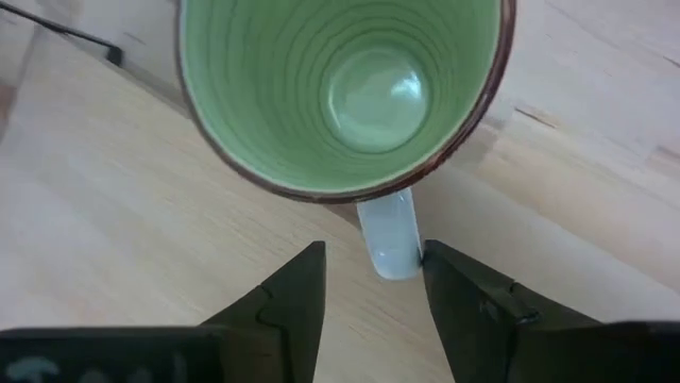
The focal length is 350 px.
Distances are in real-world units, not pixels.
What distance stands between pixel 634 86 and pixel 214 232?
0.21 m

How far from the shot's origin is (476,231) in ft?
0.59

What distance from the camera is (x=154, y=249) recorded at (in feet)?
0.60

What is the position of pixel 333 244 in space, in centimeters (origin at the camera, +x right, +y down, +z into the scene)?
(-0.4, 2.6, 17.8)

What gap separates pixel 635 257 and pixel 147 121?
25.0 centimetres

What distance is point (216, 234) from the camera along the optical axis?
0.583 feet

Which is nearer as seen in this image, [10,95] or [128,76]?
[128,76]

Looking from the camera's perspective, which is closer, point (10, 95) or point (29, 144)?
point (29, 144)

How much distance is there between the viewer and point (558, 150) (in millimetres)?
167

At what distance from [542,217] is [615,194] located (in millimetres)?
34

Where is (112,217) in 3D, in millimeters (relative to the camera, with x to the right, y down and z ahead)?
(-125, 13, 186)

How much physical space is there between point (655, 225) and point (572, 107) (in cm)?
6.7

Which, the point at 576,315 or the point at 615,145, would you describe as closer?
the point at 576,315

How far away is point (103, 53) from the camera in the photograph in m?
0.22

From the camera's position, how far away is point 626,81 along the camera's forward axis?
15.8 cm

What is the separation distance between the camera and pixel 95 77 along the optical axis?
178 millimetres

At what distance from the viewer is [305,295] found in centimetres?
7.3
